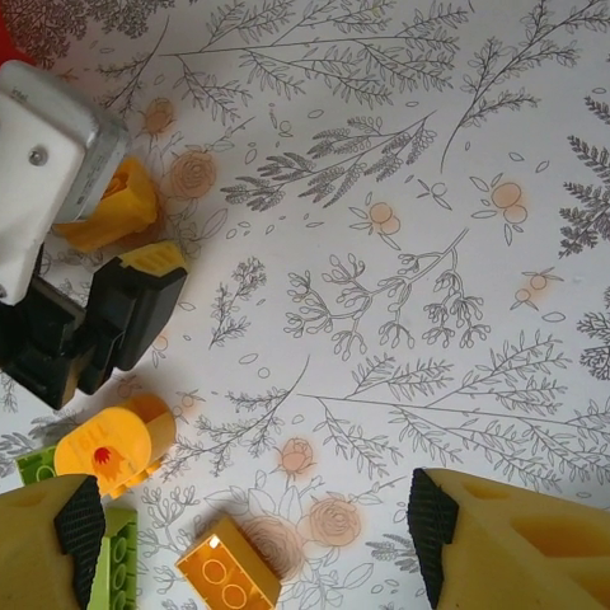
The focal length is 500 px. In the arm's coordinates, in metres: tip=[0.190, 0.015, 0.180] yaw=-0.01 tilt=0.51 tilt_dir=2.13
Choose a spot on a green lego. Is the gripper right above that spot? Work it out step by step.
Green lego: pixel (112, 564)
Where the gripper would land: (345, 367)
Offset right in the picture ≈ -0.127 m
Offset up in the picture ≈ -0.110 m
Picture right, in the arm's axes = (cos(yaw), sin(yaw)) = (cos(-0.01), sin(-0.01)) = (1.000, -0.010)
Picture up, in the arm's axes = (-sin(yaw), cos(yaw)) = (0.010, 1.000)
Move = offset right · picture right + offset up · picture up = -0.127 · (1.000, -0.010) + (-0.110) · (0.010, 1.000) = (-0.128, -0.109) m
Target = tip + move = (0.190, 0.015) + (-0.128, -0.109) = (0.062, -0.094) m
Distance to move = √((-0.128)² + (-0.109)²) = 0.168 m
Lined up (within 0.02 m)? 0.168 ≥ 0.02, so no
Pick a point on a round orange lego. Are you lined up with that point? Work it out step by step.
Round orange lego: pixel (112, 445)
Where the gripper would land: (345, 367)
Offset right in the picture ≈ -0.118 m
Offset up in the picture ≈ -0.039 m
Picture right, in the arm's axes = (cos(yaw), sin(yaw)) = (cos(-0.01), sin(-0.01)) = (1.000, -0.010)
Picture up, in the arm's axes = (-sin(yaw), cos(yaw)) = (0.010, 1.000)
Move = offset right · picture right + offset up · picture up = -0.118 · (1.000, -0.010) + (-0.039) · (0.010, 1.000) = (-0.118, -0.038) m
Target = tip + move = (0.190, 0.015) + (-0.118, -0.038) = (0.072, -0.023) m
Distance to move = √((-0.118)² + (-0.038)²) = 0.124 m
Lined up (within 0.02 m)? 0.124 ≥ 0.02, so no
